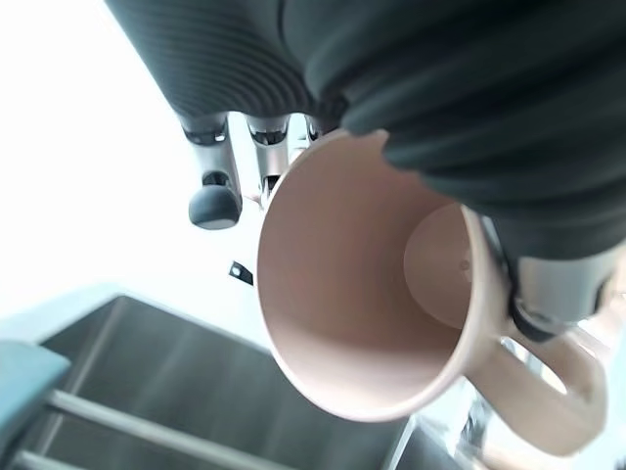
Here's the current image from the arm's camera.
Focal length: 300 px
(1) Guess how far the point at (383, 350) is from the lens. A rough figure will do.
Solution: roughly 0.12 m
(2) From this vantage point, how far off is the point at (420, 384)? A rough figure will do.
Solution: roughly 0.10 m
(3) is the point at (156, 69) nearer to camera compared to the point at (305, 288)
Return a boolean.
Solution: true
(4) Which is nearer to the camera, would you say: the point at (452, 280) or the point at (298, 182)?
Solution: the point at (298, 182)
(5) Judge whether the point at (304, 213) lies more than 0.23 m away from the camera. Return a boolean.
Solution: false
